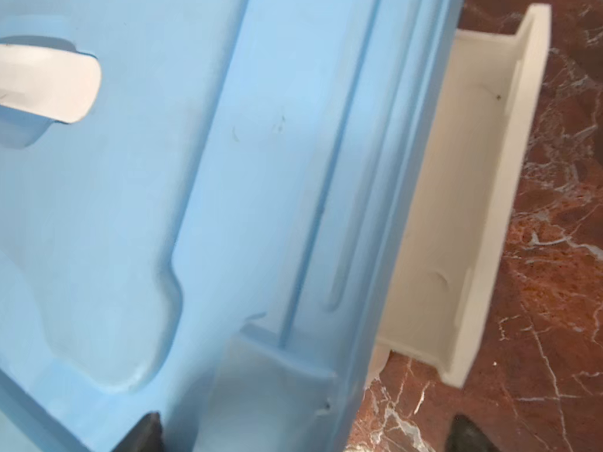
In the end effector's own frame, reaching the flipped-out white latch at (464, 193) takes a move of 4.7 centimetres right, 4.1 centimetres up and 3.7 centimetres forward.
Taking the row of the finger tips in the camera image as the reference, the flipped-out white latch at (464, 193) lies above it.
